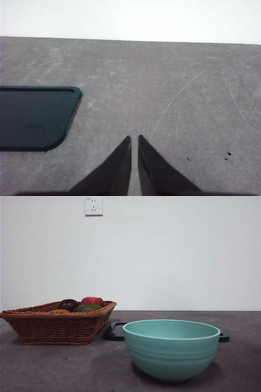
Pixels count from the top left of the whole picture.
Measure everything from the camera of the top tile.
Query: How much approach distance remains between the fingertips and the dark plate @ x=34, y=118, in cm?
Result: 16.7 cm along the approach axis.
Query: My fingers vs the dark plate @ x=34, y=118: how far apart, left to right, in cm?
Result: Close to 16.4 cm to the left.
